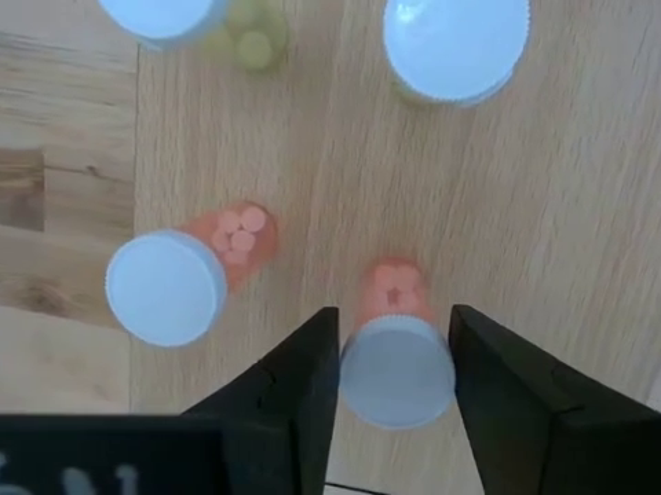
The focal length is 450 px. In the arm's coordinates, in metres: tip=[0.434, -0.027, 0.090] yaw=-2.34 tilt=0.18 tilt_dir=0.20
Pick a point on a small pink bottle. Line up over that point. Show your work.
Small pink bottle: at (391, 360)
Where the gripper would land: (394, 326)
Offset right in the image ≈ 0.001 m
Offset up in the image ≈ -0.002 m
Image right, in the arm's axes = (cos(yaw), sin(yaw)) = (cos(-2.34), sin(-2.34)) = (-0.696, -0.718)
Image up, in the arm's axes = (-sin(yaw), cos(yaw)) = (0.718, -0.696)
Move = offset right × image right + offset up × image up = 0.001 × (-0.696, -0.718) + (-0.002) × (0.718, -0.696) = (-0.002, 0.001) m
Target = tip + move = (0.434, -0.027) + (-0.002, 0.001) = (0.432, -0.026) m
Length of the move = √((-0.002)² + 0.001²) = 0.002 m
Already lined up (within 0.02 m)? 0.002 < 0.02, so yes
